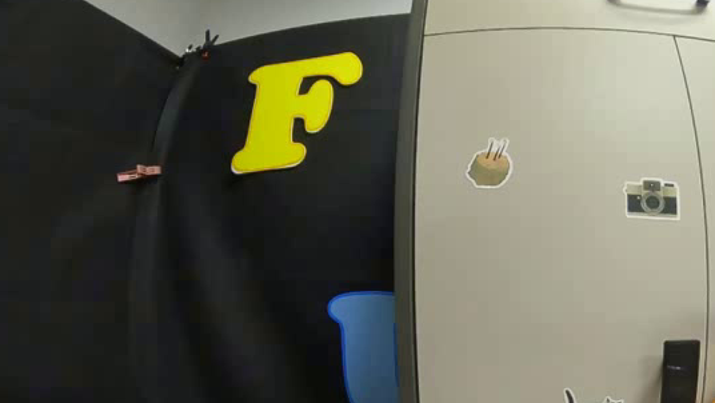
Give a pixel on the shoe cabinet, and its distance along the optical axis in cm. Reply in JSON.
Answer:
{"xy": [579, 344], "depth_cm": 29.5}

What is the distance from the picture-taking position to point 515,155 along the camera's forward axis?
358 mm

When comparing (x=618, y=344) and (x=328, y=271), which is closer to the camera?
(x=618, y=344)

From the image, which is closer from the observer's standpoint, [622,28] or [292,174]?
[622,28]

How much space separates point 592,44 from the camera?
1.189ft

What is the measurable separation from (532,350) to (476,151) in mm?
205

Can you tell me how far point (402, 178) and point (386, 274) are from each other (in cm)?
46.5

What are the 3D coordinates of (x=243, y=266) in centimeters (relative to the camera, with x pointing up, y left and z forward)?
(-14.0, 24.6, 88.2)

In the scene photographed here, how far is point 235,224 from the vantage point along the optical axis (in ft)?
2.974

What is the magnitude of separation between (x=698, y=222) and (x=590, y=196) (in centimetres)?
10.2

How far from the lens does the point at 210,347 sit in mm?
844

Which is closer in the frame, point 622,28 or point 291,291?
point 622,28

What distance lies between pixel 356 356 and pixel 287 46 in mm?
839

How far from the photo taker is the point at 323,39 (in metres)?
1.001

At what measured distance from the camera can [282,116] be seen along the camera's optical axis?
37.21 inches

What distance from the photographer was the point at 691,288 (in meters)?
0.267

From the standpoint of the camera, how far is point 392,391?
0.732 m

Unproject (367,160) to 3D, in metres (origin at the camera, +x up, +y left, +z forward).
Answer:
(0.095, -0.017, 0.885)
